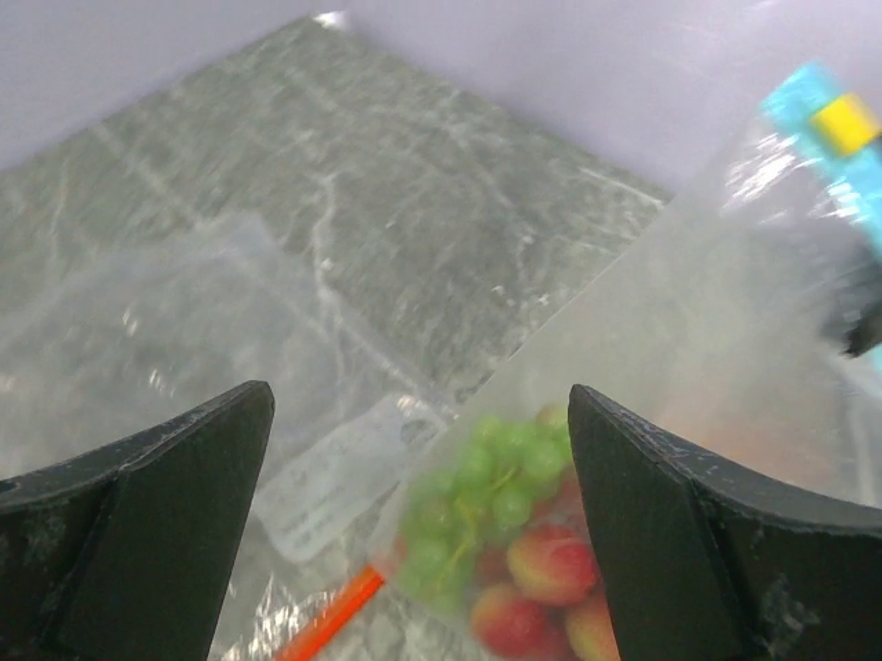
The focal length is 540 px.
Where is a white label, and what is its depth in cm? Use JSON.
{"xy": [338, 478], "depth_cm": 33.9}
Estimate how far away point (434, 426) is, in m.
0.376
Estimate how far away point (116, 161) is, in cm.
45.4
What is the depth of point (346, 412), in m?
0.368
